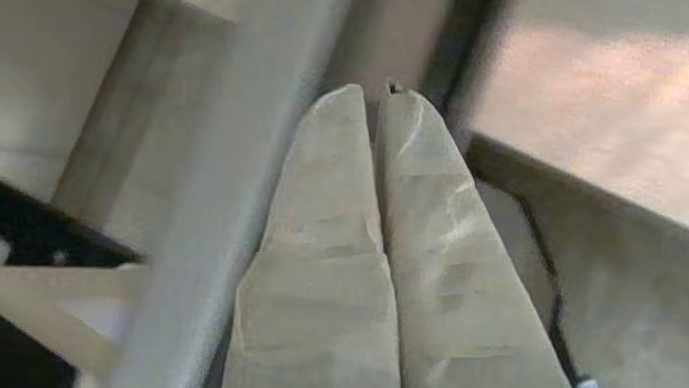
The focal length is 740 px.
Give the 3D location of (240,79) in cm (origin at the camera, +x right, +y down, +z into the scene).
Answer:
(-3.1, -3.4, 21.9)

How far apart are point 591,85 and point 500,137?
0.064m

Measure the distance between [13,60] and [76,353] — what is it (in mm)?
1036

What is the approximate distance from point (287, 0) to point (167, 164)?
1.262 meters

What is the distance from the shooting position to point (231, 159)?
22.0 centimetres

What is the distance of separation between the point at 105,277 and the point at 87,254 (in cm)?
11.8

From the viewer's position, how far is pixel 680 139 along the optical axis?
0.452 meters

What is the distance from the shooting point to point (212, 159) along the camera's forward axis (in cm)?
22.2

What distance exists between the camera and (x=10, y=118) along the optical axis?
4.285ft

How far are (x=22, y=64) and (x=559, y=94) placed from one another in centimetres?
108.5

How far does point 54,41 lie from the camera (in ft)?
4.289

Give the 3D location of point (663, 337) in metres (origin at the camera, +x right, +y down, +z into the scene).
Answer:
(0.483, 0.217, 1.164)

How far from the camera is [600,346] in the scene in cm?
119.6

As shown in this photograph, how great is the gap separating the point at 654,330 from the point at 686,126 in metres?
0.806

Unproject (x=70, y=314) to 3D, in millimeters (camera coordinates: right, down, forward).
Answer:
(-158, 69, 417)

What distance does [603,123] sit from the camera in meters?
0.465

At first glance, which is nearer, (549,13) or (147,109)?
(549,13)

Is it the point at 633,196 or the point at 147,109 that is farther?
the point at 147,109

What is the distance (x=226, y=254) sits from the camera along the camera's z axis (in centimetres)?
22.1

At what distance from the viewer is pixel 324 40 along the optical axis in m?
0.215

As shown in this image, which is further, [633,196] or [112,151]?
[112,151]
